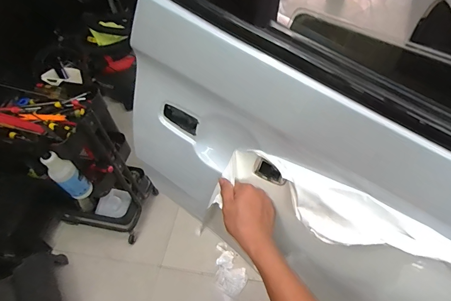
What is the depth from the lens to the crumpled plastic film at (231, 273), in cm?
155.4
